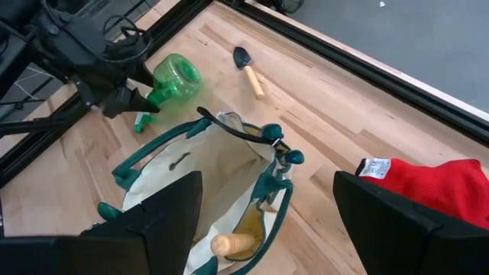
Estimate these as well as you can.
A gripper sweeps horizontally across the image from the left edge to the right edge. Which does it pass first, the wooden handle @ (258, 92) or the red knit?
the wooden handle
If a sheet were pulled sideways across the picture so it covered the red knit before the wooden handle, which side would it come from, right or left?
right
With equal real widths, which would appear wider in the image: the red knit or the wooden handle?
the red knit
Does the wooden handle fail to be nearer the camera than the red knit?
yes
